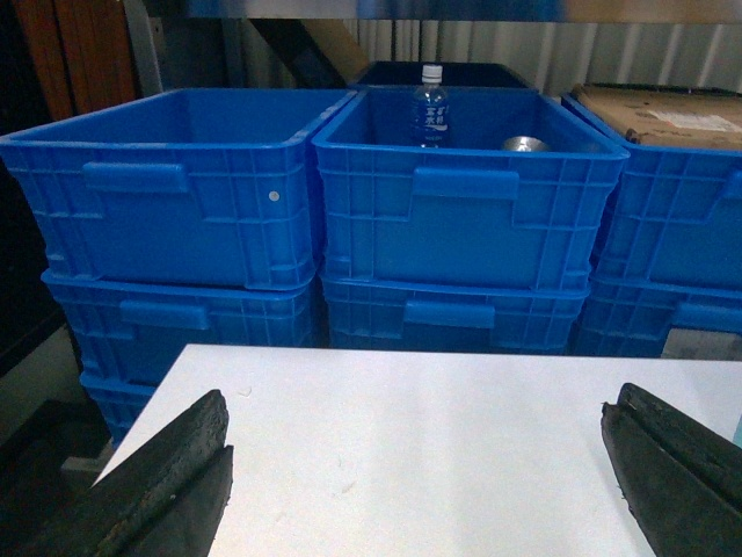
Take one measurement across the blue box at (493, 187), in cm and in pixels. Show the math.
True span ≈ 29.2 cm
Edges: (323, 182), (608, 192)
Apparent span = √((608 − 323)² + (192 − 182)²) = 285 px
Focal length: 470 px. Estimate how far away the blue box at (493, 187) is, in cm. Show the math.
Distance from the camera = focal length × true span ÷ apparent span = 470 × 29.2 ÷ 285 = 48.2 cm
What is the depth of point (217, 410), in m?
0.094
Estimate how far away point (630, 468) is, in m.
0.092
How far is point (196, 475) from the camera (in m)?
0.084
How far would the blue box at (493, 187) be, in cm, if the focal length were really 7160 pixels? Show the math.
Distance from the camera = focal length × true span ÷ apparent span = 7160 × 29.2 ÷ 285 = 733.6 cm
